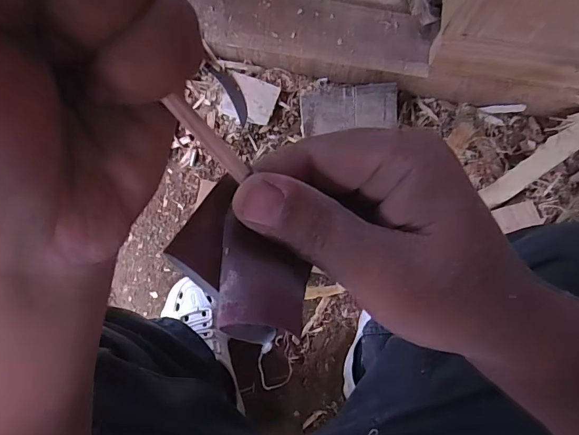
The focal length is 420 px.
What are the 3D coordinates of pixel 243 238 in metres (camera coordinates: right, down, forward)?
(-0.015, 0.007, 0.139)

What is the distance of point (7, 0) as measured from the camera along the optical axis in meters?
0.099

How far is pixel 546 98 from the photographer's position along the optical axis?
0.751m

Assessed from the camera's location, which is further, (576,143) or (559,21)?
(576,143)

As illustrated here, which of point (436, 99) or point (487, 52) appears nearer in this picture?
point (487, 52)

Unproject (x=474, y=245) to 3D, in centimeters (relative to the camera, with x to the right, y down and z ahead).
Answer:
(6.4, 1.0, 14.4)

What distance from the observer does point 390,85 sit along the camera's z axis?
75.2 centimetres

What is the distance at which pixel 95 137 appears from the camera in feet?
0.416

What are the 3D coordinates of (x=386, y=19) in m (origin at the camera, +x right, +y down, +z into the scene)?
(0.176, -0.357, 0.777)

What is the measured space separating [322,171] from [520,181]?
0.720 metres

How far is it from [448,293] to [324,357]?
57.9 cm

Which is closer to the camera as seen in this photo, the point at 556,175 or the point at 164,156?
the point at 164,156

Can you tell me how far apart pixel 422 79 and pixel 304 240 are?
2.296 ft

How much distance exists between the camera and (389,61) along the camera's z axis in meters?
0.754

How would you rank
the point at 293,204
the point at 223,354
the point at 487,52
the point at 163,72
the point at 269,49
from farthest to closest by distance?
the point at 269,49 > the point at 487,52 > the point at 223,354 > the point at 293,204 > the point at 163,72

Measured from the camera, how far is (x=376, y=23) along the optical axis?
77.2cm

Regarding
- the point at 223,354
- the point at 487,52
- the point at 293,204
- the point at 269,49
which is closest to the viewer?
the point at 293,204

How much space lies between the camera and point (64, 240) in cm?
12.4

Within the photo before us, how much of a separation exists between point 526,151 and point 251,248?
31.03 inches

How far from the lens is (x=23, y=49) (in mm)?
106

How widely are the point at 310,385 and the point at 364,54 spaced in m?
0.583

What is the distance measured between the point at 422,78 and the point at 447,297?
68.6cm

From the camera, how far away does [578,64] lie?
2.272 feet
